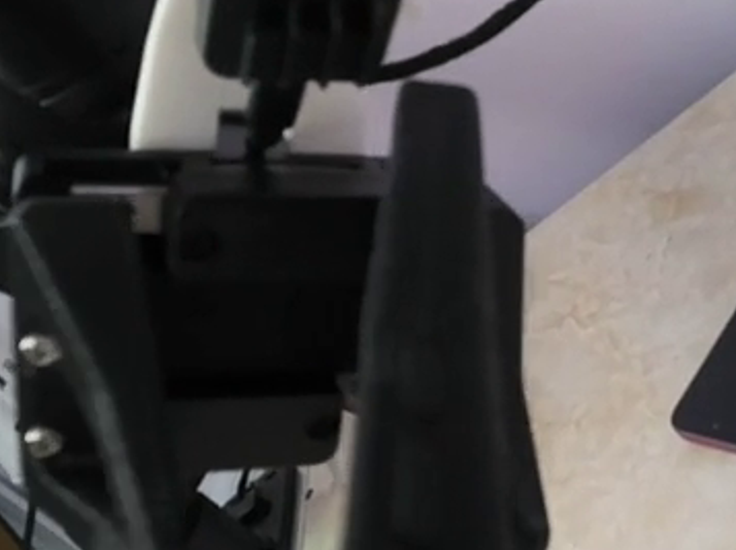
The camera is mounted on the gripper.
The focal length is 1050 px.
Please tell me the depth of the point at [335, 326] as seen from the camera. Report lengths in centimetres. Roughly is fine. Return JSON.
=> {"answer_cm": 22}
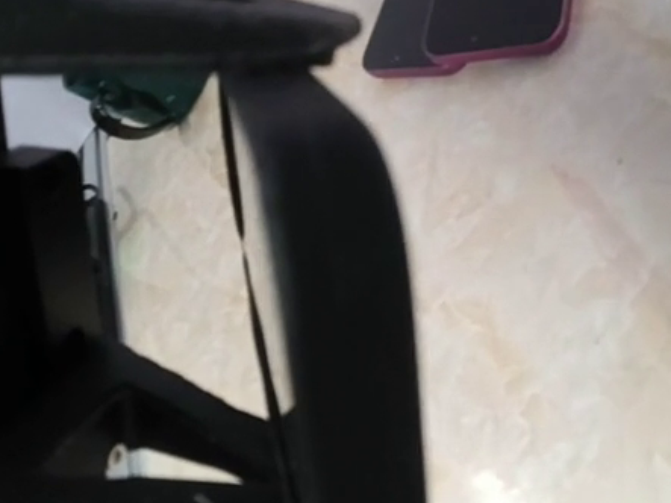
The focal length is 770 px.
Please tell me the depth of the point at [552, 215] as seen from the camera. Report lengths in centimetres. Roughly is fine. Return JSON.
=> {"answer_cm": 29}
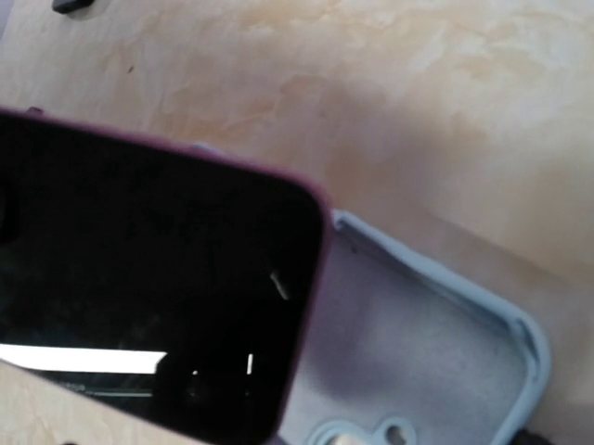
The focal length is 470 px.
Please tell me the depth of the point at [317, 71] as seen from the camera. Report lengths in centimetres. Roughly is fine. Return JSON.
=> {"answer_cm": 16}
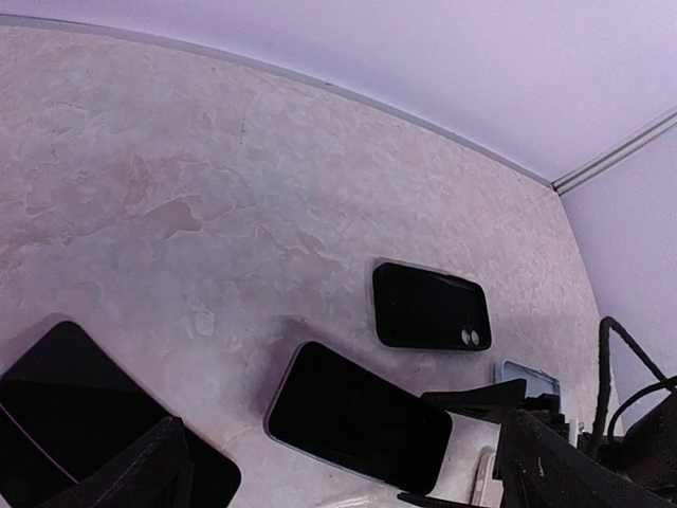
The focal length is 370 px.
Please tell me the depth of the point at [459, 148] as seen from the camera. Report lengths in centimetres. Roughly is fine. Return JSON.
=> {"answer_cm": 53}
